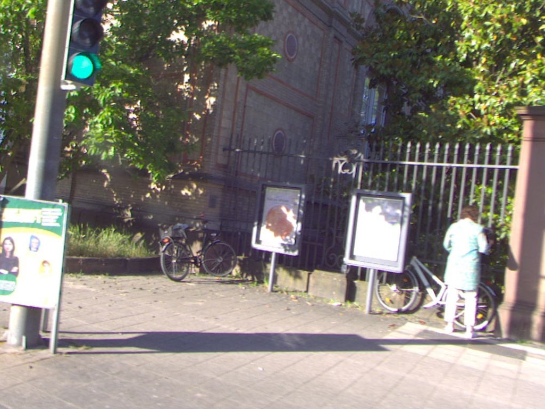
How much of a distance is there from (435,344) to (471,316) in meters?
1.01

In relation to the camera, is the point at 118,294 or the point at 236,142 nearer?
the point at 118,294

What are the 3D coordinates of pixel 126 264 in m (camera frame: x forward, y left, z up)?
(8.71, 2.50, -0.98)

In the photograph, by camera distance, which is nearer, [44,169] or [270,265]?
[44,169]

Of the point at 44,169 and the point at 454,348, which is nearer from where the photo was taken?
the point at 44,169

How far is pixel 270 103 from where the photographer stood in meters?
11.8

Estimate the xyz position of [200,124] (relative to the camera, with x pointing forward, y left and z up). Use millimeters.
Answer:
(10173, 1427, 1492)

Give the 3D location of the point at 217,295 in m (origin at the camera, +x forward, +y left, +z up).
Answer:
(7.80, 0.84, -1.32)

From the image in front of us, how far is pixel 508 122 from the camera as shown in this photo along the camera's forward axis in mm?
9739

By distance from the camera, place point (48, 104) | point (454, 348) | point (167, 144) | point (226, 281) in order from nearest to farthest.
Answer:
point (48, 104) < point (454, 348) < point (167, 144) < point (226, 281)

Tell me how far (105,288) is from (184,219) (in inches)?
119

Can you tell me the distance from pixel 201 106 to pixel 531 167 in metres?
5.69

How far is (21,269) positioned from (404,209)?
5.52m

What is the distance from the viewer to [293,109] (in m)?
12.7

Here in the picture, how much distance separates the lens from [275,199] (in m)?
8.92

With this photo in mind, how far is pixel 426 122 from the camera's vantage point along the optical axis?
10.3 m

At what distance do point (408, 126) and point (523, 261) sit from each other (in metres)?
4.91

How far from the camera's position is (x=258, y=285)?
9224 millimetres

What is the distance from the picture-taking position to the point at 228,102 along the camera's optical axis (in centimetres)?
1036

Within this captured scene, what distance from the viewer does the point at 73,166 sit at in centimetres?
955

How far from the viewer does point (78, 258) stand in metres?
8.02

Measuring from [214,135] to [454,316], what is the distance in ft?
17.0

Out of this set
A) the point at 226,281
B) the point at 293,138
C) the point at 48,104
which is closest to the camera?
the point at 48,104
